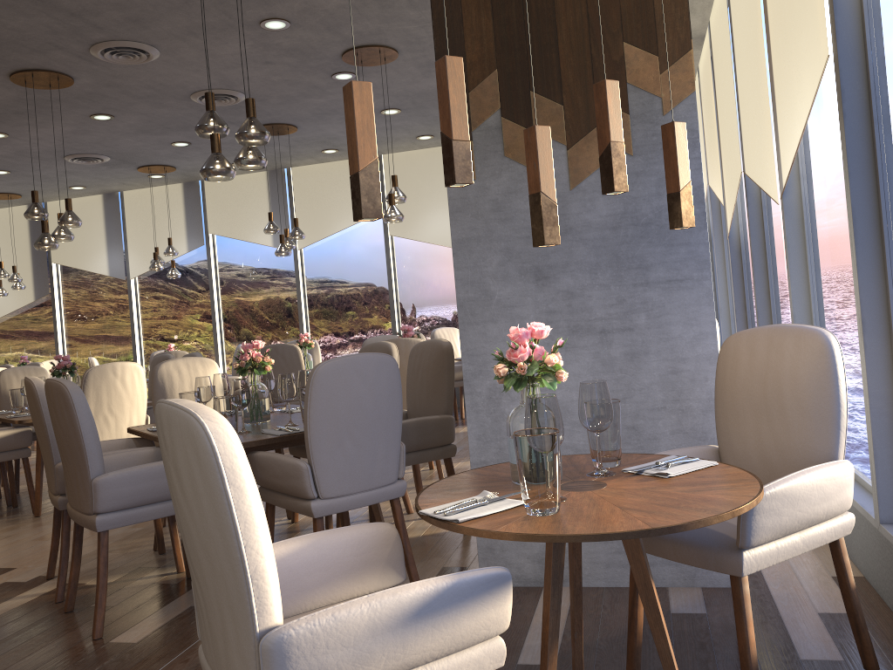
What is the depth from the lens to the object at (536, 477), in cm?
169.8
